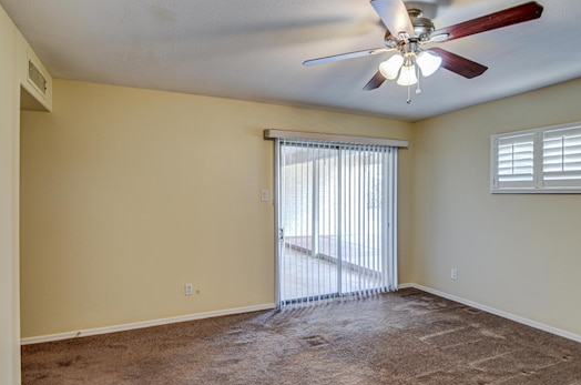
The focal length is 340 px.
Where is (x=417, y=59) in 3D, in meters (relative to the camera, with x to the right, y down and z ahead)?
(0.74, -0.78, 2.04)

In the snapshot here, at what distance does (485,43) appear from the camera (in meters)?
2.44

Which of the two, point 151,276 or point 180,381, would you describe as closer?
point 180,381

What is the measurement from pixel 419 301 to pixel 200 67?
3.66 meters

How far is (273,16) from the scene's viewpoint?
2051 millimetres

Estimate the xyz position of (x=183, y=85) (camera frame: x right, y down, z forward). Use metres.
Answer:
(-1.05, -1.04, 3.35)

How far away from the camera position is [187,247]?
3.60 m

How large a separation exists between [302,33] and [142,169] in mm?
2111

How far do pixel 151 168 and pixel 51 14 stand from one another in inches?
64.9

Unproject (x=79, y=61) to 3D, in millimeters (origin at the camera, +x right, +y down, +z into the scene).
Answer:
(-1693, -1046, 2715)

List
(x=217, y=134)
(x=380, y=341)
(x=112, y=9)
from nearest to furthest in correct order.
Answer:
(x=112, y=9)
(x=380, y=341)
(x=217, y=134)

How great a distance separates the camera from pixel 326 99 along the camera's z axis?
12.6ft

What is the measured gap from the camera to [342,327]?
11.3 feet

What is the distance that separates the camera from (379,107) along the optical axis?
4.18 m

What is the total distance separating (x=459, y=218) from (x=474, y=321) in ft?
4.14

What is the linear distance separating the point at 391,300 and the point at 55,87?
14.2ft

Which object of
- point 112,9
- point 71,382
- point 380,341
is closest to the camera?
point 112,9

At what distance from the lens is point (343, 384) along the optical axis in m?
2.41

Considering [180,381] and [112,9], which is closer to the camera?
[112,9]

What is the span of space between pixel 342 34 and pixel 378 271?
10.8 feet

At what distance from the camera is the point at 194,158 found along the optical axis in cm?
364

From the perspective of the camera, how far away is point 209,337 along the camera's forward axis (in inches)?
124
